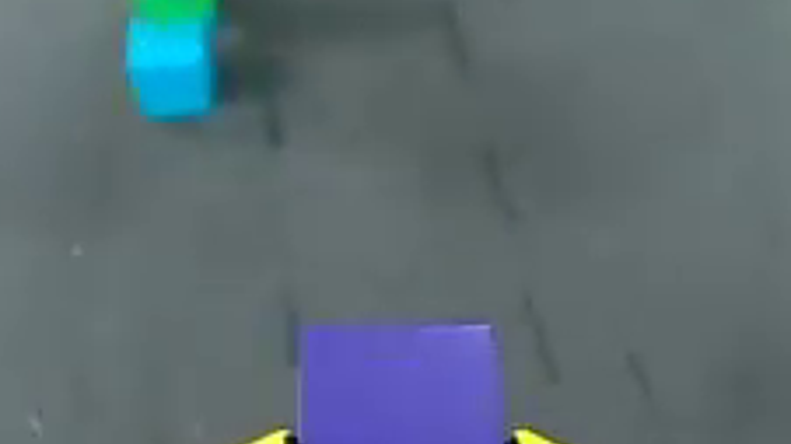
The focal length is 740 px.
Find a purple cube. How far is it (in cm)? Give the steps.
Position in the image: (400, 407)
Edges: (299, 430), (505, 430)
Size in pixels = 505 − 299 = 206 px
Actual size ≈ 2.9 cm
Depth = focal length × actual size / size in pixels = 740 × 2.9 / 206 = 10.4 cm
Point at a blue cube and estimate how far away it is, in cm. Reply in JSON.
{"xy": [169, 57], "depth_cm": 27.1}
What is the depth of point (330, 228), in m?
0.269
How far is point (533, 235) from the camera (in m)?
0.272
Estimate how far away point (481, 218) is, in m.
0.275
